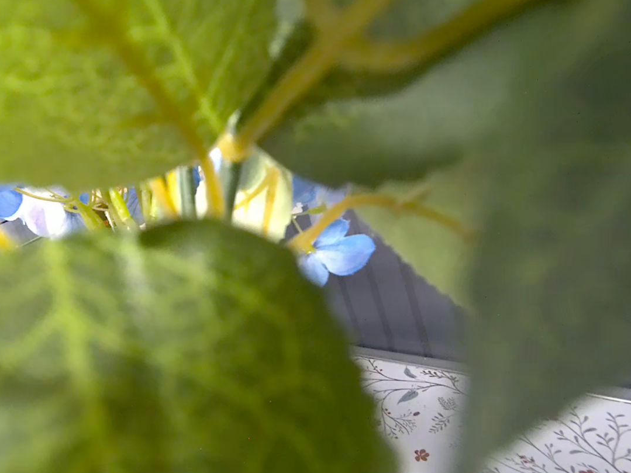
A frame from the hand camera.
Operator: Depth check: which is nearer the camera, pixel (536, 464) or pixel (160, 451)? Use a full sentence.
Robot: Pixel (536, 464) and pixel (160, 451) differ in depth, and the closer of them is pixel (160, 451).
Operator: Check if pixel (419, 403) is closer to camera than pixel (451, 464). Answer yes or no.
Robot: no
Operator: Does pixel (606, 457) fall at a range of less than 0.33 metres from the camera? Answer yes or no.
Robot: no
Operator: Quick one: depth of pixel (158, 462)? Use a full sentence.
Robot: Pixel (158, 462) lies at roughly 0.05 metres from the camera.
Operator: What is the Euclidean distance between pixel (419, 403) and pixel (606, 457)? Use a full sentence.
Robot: The distance separating pixel (419, 403) and pixel (606, 457) is roughly 0.18 metres.
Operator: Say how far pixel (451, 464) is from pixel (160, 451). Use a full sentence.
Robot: The 3D distance between pixel (451, 464) and pixel (160, 451) comes to 0.05 metres.
